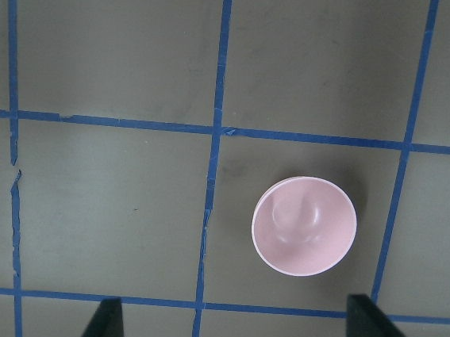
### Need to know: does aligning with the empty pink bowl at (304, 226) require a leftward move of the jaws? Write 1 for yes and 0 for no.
0

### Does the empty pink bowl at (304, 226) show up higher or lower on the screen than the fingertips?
higher

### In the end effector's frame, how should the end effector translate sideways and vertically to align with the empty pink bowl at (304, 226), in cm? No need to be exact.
right 11 centimetres, down 4 centimetres

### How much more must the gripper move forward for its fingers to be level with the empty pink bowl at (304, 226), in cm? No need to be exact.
31 centimetres

